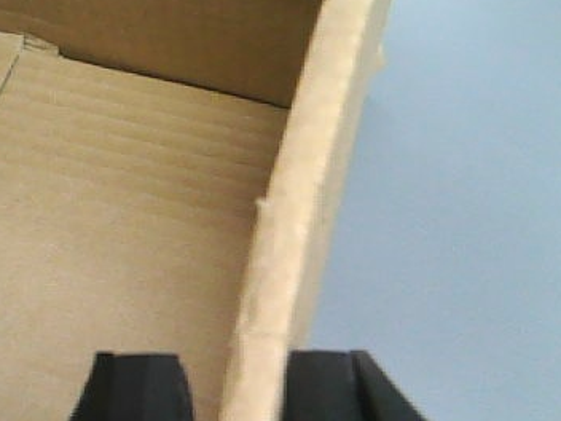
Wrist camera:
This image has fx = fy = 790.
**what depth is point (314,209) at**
11.4 centimetres

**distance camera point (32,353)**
29.2 centimetres

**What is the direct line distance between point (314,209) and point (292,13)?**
18.3 centimetres

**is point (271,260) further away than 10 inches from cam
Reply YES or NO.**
NO

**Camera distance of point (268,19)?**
29.0 centimetres

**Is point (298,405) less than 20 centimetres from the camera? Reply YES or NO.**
YES

